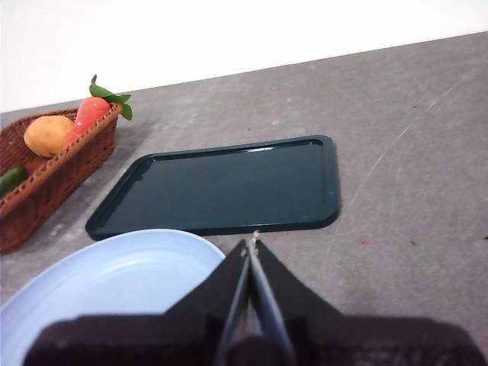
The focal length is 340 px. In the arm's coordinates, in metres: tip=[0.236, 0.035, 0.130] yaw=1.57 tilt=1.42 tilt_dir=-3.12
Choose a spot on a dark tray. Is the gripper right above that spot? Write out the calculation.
Dark tray: at (221, 187)
Where the gripper would land: below the image
Offset right in the image ≈ -0.051 m
Offset up in the image ≈ 0.237 m
Image right, in the arm's axes = (cos(yaw), sin(yaw)) = (cos(1.57), sin(1.57)) = (0.001, 1.000)
Image up, in the arm's axes = (-sin(yaw), cos(yaw)) = (-1.000, 0.001)
Move = offset right · image right + offset up · image up = -0.051 · (0.001, 1.000) + 0.237 · (-1.000, 0.001) = (-0.237, -0.051) m
Target = tip + move = (0.236, 0.035) + (-0.237, -0.051) = (-0.001, -0.016) m
Distance to move = √((-0.237)² + (-0.051)²) = 0.242 m
Lined up (within 0.02 m)? 0.242 ≥ 0.02, so no
